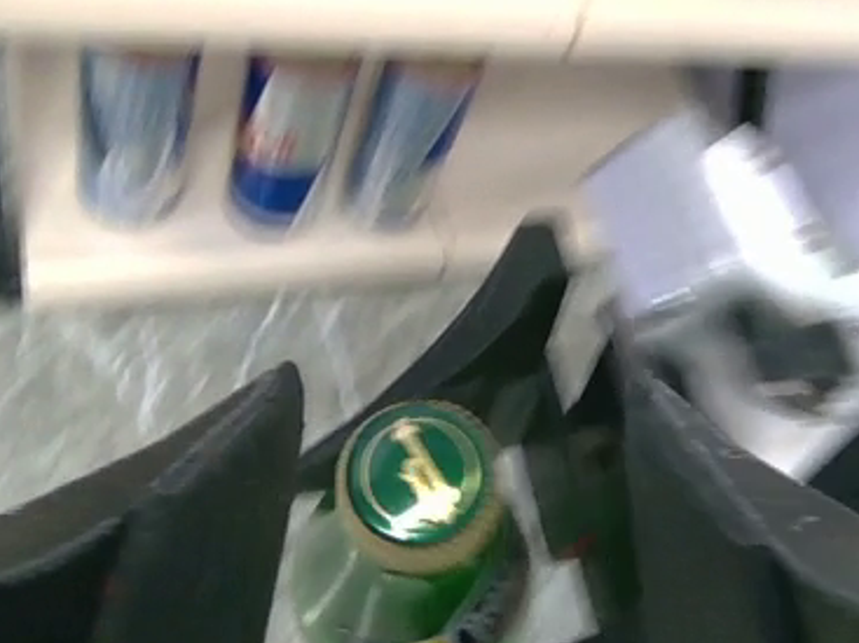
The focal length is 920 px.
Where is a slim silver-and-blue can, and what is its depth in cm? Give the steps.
Location: (136, 92)
Endpoints: (79, 136), (184, 140)
Apparent size = sqrt((184 - 79)**2 + (140 - 136)**2) = 105 px
True size ~ 4.8 cm
Distance = focal length * true size / apparent size = 920 * 4.8 / 105 = 42.1 cm
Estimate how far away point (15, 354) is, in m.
0.46
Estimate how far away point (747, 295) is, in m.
0.15
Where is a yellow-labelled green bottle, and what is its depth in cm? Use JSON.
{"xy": [413, 559], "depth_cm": 19.2}
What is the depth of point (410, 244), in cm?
54.3
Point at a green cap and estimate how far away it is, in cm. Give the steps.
Location: (417, 496)
Endpoints: (420, 403), (420, 571)
Apparent size = 571 - 403 = 168 px
True size ~ 3.5 cm
Distance = focal length * true size / apparent size = 920 * 3.5 / 168 = 19.2 cm
